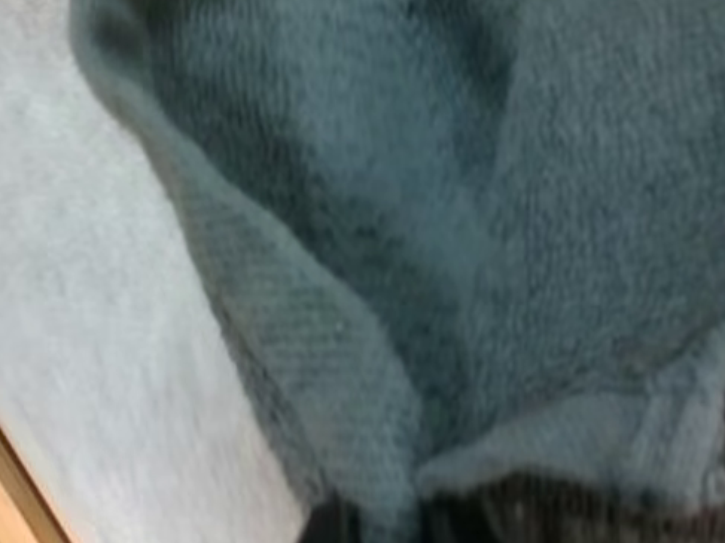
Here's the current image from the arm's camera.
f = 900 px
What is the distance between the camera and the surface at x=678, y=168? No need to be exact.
approximately 13 centimeters
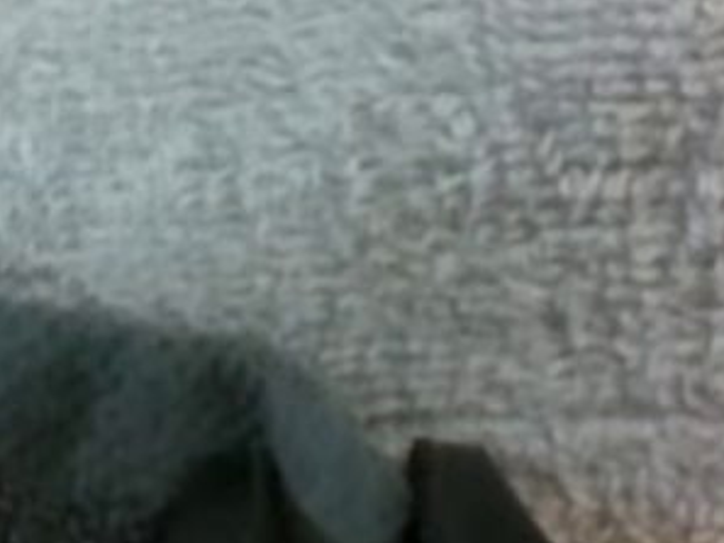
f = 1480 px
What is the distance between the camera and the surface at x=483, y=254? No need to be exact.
approximately 11 centimeters
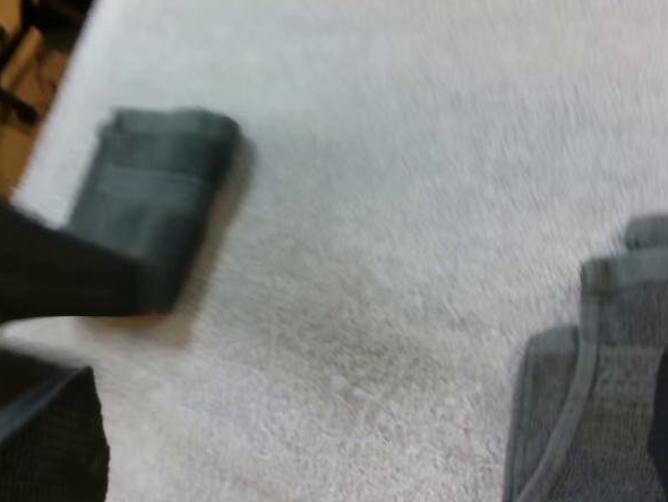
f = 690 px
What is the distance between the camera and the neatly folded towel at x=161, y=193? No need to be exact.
approximately 49 centimeters
